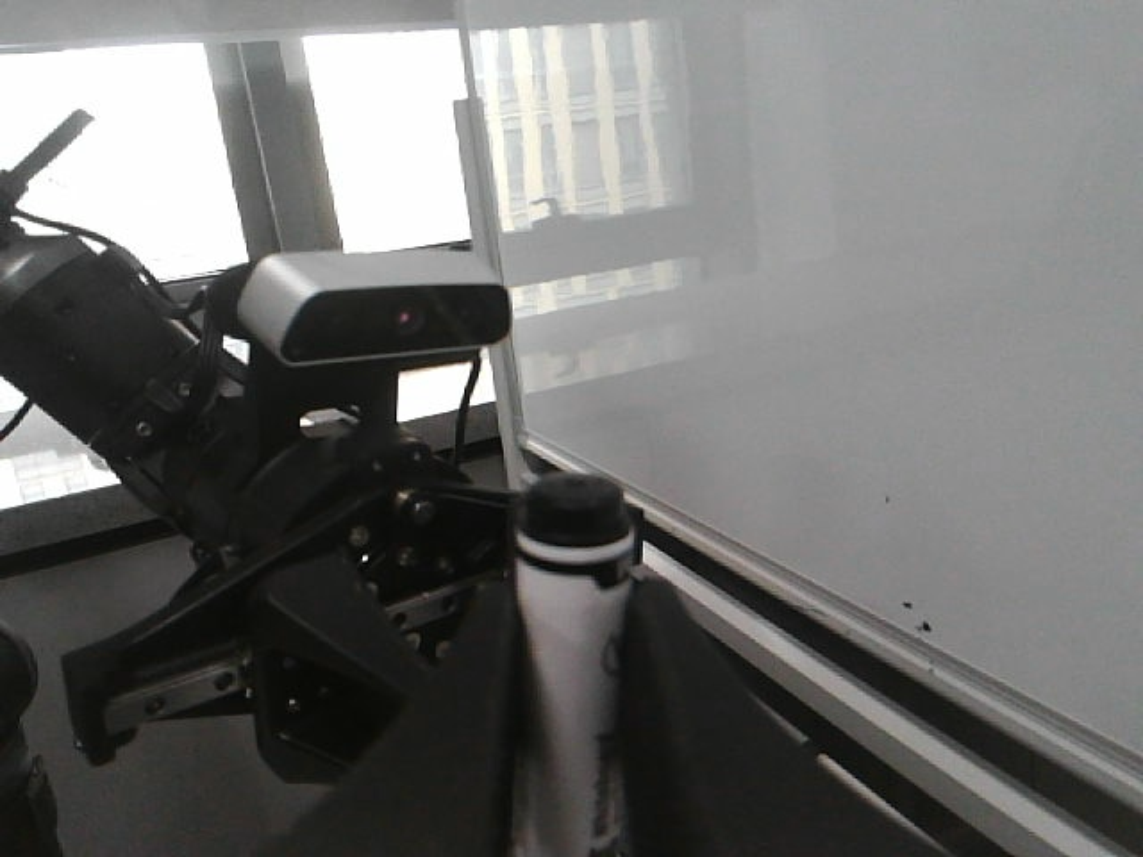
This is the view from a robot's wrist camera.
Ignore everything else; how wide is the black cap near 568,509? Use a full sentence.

The real width of the black cap near 568,509 is roughly 1.4 centimetres.

